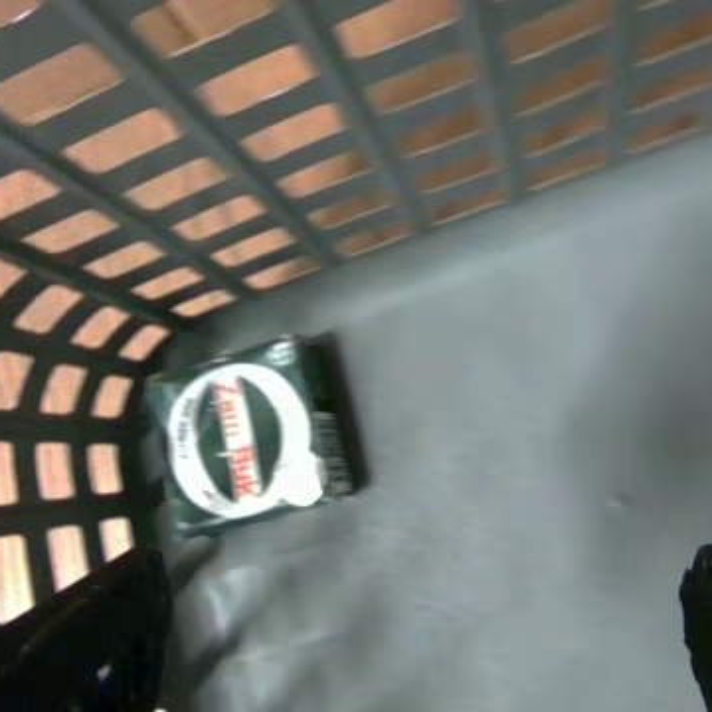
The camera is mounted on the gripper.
[request] How far is the green Zam-Buk box seen at (x=242, y=408) displaced sideways from the gripper fingers, in millimeters?
[reply] left by 65
[request] What's the distance from my viewpoint to the green Zam-Buk box seen at (x=242, y=408), in millimeters? Leave out the unit.
[reply] 236
